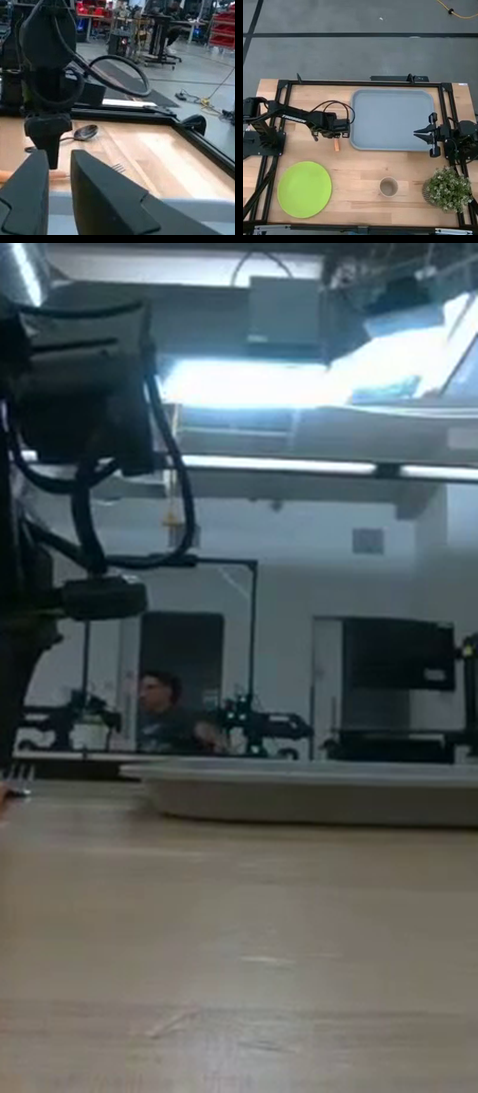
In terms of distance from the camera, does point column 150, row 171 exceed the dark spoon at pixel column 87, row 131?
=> no
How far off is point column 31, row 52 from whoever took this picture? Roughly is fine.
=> 38 centimetres
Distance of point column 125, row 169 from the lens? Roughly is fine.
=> 58 centimetres
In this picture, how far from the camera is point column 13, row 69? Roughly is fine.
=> 71 centimetres
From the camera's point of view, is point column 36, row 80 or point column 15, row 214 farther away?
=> point column 36, row 80
